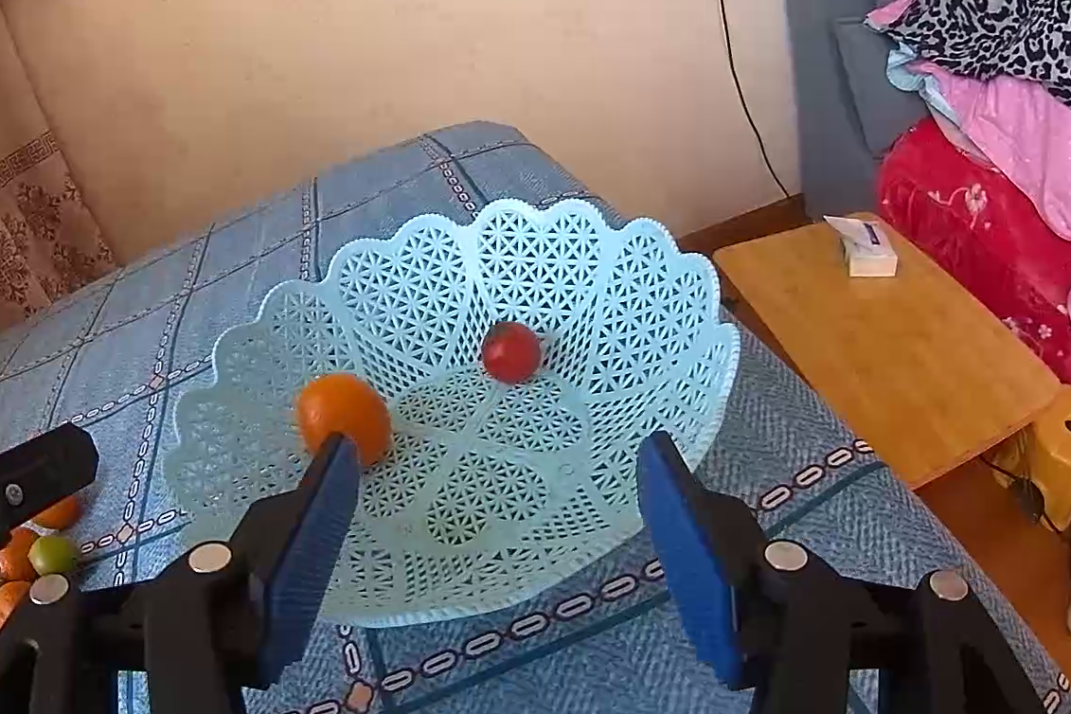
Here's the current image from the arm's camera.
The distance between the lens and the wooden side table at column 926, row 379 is 66.7cm.
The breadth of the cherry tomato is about 2.8cm.
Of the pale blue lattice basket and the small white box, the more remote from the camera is the small white box.
